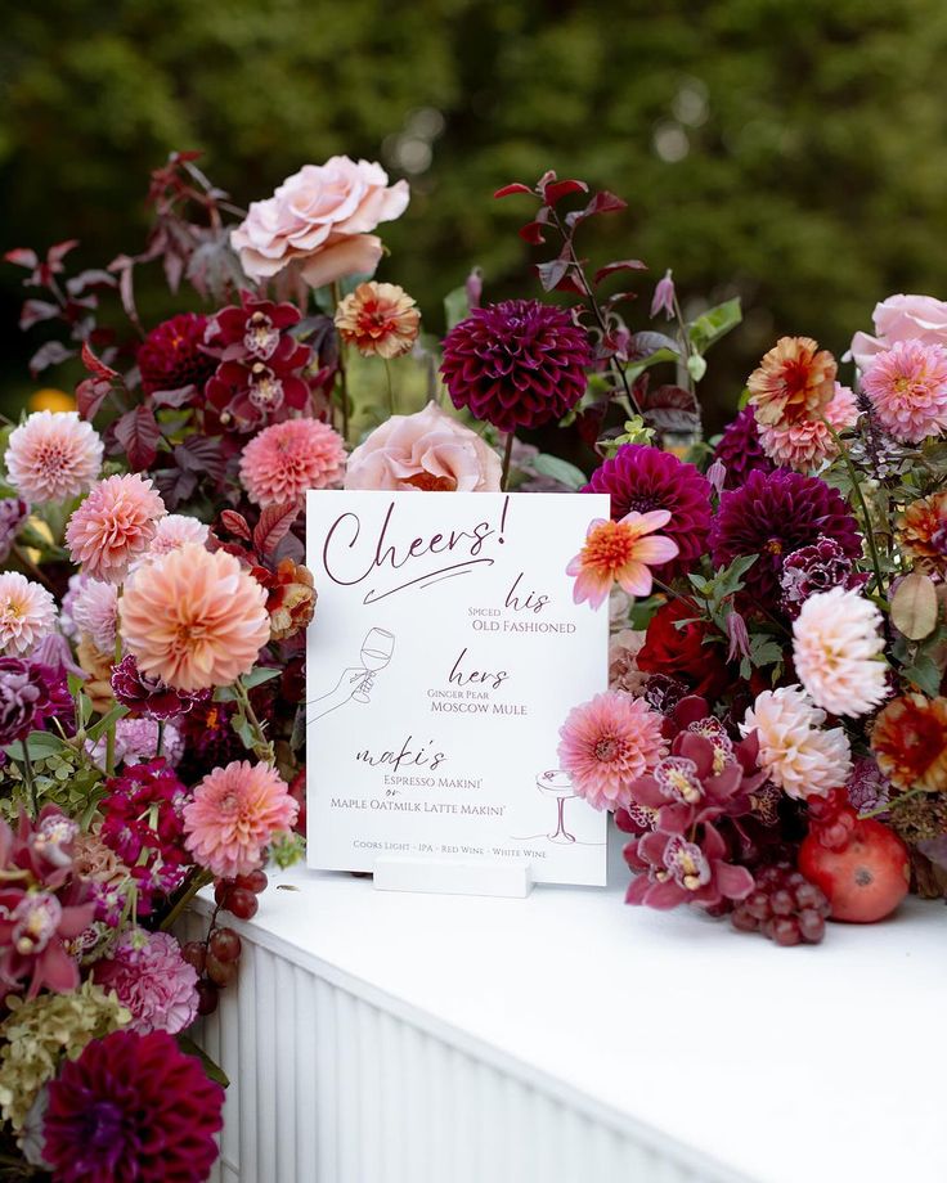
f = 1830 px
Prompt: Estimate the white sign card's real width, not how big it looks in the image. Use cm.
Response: 20

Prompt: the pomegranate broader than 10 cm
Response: nope

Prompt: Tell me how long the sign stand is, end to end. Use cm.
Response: 11

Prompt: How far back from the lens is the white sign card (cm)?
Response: 124

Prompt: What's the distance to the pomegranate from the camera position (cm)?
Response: 115

